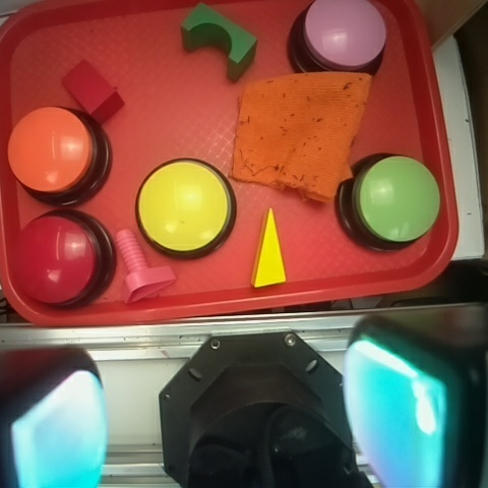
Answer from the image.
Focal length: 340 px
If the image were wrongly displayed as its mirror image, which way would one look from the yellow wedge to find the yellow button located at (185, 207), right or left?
Right.
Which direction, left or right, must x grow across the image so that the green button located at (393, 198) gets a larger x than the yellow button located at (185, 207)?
Right.
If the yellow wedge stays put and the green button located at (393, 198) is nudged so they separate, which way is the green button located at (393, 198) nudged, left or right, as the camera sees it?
Right.
